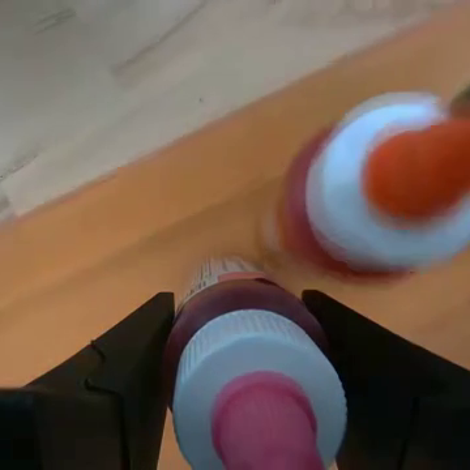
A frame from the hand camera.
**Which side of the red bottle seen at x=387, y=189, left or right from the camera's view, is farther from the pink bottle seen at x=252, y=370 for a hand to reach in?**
right

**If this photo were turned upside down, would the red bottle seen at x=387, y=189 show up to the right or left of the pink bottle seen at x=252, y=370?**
left

